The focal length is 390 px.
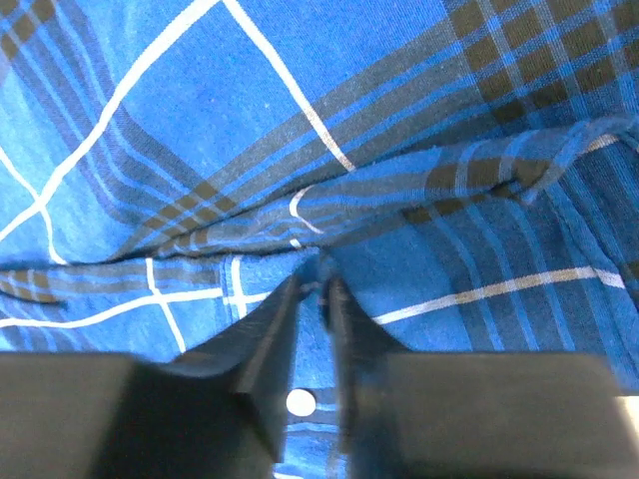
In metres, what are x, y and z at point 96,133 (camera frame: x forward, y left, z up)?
(0.128, 0.076, 0.034)

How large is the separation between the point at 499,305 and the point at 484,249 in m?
0.021

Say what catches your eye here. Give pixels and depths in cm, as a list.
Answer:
- white button [298, 402]: 16.6 cm

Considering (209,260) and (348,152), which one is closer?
(348,152)

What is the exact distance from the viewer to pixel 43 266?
0.163 metres

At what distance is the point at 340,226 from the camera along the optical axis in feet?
0.416

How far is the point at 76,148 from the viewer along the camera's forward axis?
134 mm

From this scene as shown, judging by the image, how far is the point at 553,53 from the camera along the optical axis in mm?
95

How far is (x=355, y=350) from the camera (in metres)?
0.079

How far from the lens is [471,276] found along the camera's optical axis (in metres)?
0.131

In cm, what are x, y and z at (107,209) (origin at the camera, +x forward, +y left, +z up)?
(14.1, 8.0, 1.0)

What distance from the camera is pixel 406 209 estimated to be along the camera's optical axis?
4.63 inches

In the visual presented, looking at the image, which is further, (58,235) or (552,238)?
(58,235)

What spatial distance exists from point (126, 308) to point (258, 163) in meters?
0.092

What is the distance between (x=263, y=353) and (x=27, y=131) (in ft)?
0.427

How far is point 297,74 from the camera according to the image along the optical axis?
10.9 centimetres

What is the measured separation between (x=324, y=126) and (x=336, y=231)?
35 mm

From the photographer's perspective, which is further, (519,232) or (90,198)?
(90,198)
